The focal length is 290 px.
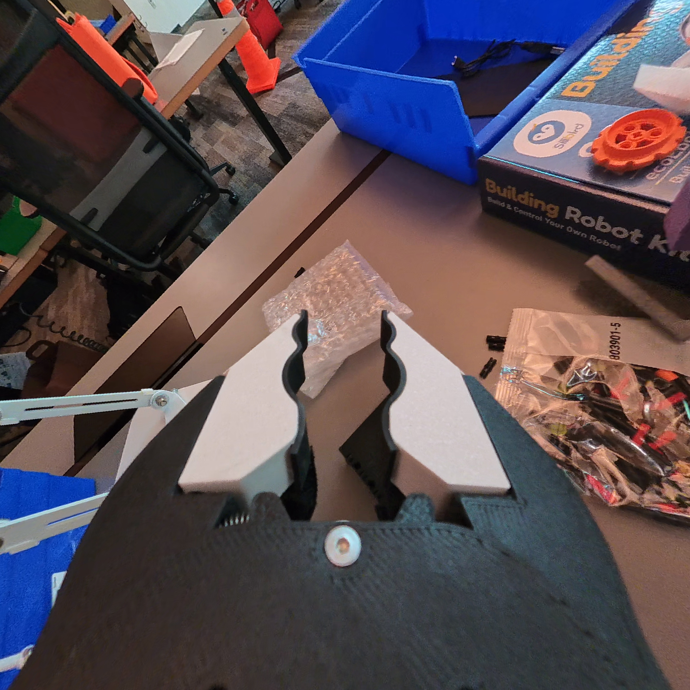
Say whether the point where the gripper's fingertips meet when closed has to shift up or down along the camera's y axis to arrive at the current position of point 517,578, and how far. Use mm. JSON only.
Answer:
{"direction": "down", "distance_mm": 52}

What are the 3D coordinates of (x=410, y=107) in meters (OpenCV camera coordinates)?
(0.060, -0.218, 0.266)

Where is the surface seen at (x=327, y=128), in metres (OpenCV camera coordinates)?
(-0.027, -0.345, 0.462)

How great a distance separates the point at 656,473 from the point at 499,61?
446mm

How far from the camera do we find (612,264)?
21.0 cm

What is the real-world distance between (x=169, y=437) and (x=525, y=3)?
0.517m

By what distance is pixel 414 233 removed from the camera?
1.001ft

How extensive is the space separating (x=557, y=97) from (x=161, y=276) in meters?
2.407

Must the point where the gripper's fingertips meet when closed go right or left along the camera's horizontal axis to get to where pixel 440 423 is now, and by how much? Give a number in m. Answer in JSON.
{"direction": "right", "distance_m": 0.025}

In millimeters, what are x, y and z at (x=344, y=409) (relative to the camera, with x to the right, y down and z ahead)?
(0, 59, 263)

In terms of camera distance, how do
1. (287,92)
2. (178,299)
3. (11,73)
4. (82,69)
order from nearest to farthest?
1. (178,299)
2. (11,73)
3. (82,69)
4. (287,92)

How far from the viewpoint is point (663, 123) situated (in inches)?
6.55

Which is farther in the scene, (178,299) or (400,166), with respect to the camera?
(178,299)

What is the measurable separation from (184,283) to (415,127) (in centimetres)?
40.1

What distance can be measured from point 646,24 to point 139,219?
137.7 cm

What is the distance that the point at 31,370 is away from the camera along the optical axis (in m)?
1.831

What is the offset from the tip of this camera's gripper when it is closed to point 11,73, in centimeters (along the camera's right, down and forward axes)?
(-81.7, -65.1, 55.8)

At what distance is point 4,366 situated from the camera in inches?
78.48

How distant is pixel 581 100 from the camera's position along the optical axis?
210 millimetres

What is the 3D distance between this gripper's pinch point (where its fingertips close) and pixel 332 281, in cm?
14.8

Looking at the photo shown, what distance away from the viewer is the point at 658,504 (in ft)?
0.505

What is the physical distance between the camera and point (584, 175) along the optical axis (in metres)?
0.188

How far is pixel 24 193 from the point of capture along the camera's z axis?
2.878 ft

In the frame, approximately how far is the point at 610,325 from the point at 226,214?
2289mm

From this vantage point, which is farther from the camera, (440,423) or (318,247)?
(318,247)

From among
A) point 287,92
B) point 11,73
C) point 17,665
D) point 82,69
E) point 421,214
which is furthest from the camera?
point 287,92

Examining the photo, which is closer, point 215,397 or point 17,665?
point 215,397
